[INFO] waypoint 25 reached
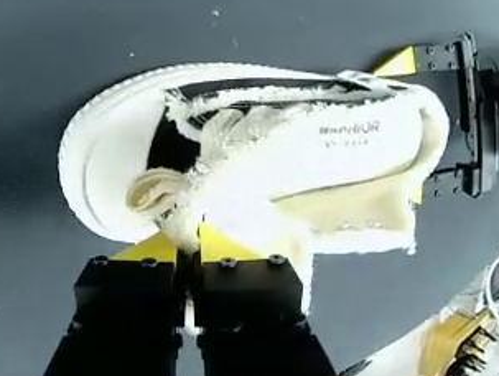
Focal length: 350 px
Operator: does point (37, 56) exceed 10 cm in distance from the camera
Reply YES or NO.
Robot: YES
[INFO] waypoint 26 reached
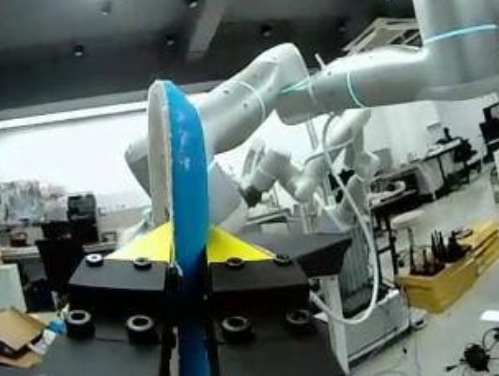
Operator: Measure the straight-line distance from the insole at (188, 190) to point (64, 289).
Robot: about 368.1 cm
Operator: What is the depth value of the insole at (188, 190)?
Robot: about 10.1 cm
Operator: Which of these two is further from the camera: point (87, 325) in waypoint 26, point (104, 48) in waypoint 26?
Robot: point (104, 48) in waypoint 26
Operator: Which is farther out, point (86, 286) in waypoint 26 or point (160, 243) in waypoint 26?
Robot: point (160, 243) in waypoint 26
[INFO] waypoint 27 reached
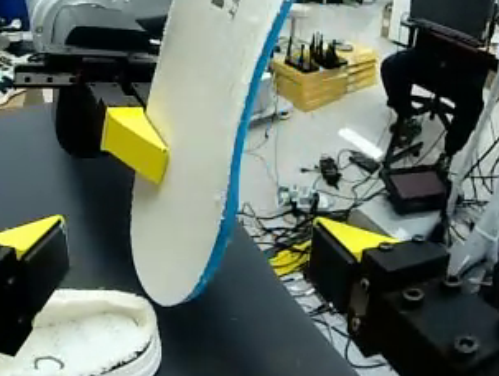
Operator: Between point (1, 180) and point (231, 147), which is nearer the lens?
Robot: point (231, 147)
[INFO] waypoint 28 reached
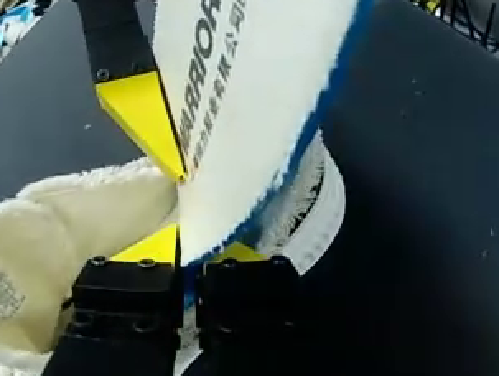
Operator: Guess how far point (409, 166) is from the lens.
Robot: about 17.4 cm
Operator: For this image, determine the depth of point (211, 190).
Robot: about 8.7 cm
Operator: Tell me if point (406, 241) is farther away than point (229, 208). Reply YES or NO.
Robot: YES
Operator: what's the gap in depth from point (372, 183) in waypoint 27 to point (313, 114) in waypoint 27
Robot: about 50.4 cm
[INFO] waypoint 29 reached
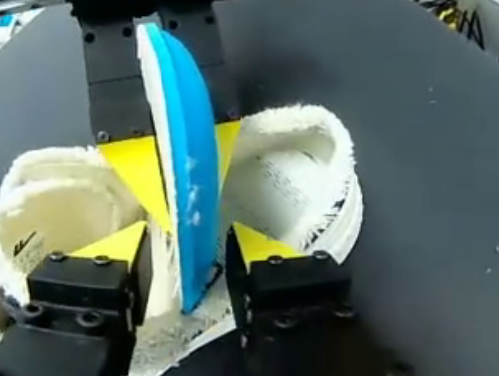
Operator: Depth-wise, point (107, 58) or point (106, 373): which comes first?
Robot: point (106, 373)
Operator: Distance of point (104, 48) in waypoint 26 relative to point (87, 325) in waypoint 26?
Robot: about 489.4 cm
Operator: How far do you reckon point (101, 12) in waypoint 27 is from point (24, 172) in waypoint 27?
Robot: about 28.0 cm
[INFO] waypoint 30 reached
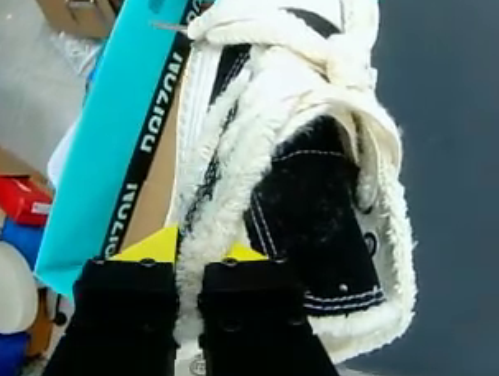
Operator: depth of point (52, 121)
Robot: about 136.0 cm
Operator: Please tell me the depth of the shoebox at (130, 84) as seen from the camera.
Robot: about 31.2 cm
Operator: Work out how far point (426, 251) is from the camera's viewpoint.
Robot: about 34.4 cm
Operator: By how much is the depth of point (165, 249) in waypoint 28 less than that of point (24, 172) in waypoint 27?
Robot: 29.9 cm
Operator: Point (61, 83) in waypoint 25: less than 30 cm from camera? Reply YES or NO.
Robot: YES
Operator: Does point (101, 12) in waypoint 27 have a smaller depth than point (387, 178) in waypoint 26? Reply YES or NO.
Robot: YES
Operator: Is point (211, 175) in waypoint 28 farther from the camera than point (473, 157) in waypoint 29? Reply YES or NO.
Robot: NO
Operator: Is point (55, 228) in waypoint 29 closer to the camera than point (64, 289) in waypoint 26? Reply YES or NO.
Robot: YES
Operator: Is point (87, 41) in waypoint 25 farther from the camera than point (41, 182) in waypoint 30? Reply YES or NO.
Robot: NO
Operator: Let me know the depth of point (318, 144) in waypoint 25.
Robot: about 21.7 cm
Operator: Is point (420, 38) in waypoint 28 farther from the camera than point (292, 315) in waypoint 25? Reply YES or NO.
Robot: YES
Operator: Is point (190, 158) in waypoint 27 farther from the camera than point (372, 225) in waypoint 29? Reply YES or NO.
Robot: NO
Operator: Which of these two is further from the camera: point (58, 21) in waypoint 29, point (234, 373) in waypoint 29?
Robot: point (58, 21) in waypoint 29
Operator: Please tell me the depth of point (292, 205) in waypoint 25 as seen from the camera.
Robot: about 21.6 cm
